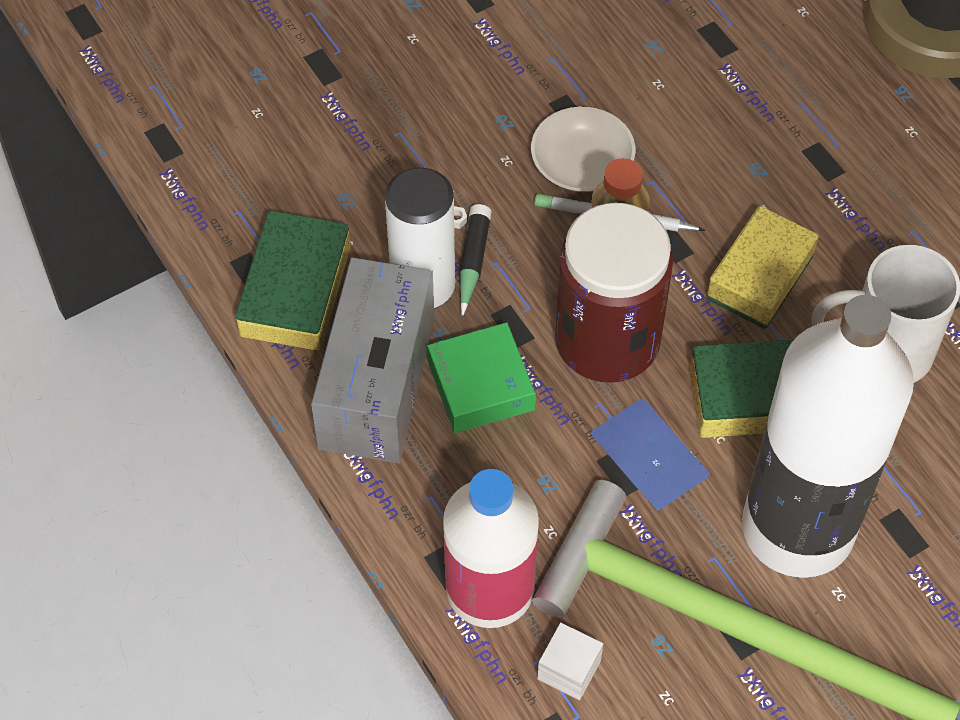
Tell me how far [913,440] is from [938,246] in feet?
0.62

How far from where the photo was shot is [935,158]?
1696 mm

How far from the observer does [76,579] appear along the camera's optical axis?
2363 millimetres

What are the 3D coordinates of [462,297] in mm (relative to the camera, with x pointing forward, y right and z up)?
(1611, -14, 51)

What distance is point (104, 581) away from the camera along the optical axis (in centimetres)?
236.2

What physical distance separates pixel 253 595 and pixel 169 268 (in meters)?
0.78

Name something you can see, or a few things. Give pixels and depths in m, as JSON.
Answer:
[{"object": "mug", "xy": [908, 295], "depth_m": 1.588}, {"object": "bottle", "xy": [827, 440], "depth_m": 1.312}]

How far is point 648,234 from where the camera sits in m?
1.49

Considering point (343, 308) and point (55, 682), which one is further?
point (55, 682)

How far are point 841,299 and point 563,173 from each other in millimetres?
285

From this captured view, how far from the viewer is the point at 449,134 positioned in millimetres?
1709

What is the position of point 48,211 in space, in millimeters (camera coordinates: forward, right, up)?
(2354, -516, 178)

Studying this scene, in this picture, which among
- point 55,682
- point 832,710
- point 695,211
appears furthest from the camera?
point 55,682

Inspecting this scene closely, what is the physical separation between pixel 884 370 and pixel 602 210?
11.91 inches

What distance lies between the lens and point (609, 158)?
169.1cm

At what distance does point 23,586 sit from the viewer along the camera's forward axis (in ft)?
7.74

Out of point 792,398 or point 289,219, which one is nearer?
point 792,398

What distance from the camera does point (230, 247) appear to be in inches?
64.95
